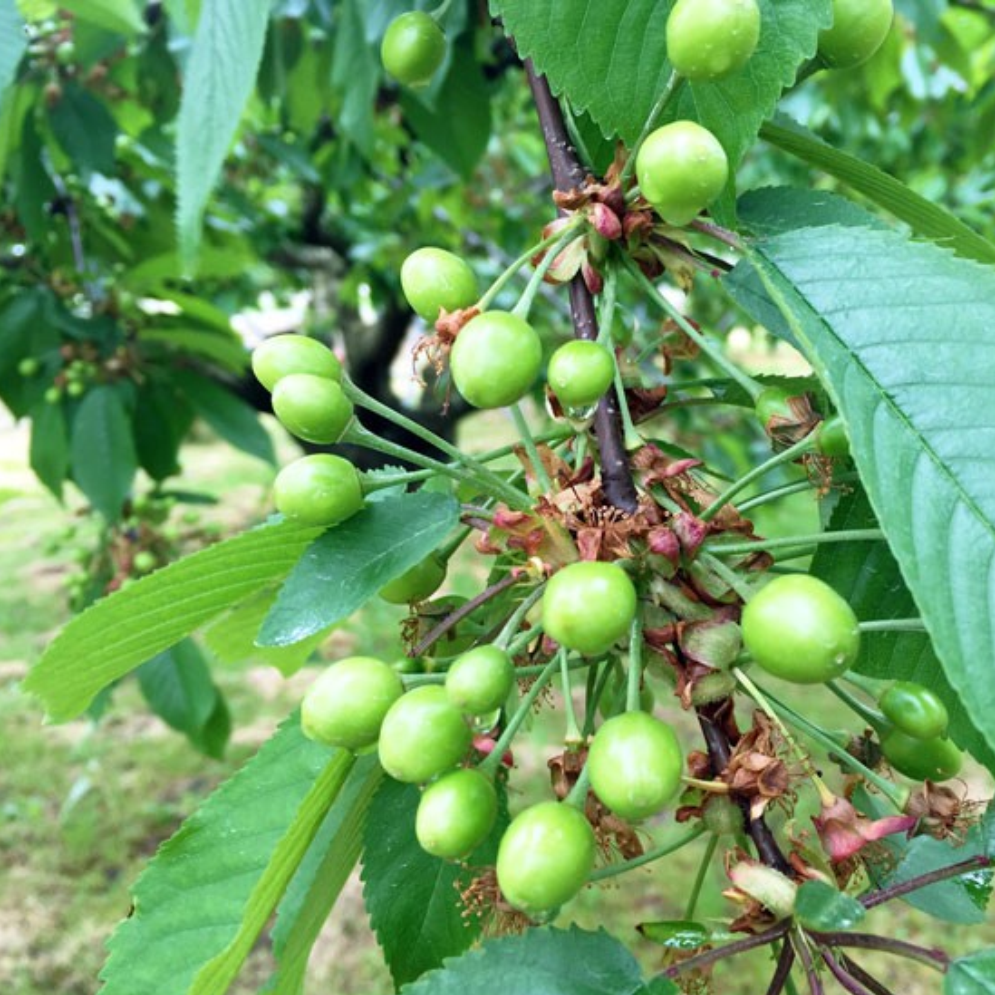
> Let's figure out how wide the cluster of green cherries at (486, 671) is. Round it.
9 centimeters
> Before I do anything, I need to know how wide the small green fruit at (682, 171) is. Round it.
1 centimeter
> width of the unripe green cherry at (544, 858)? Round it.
1 centimeter
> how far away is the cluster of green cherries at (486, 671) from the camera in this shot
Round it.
21 centimeters
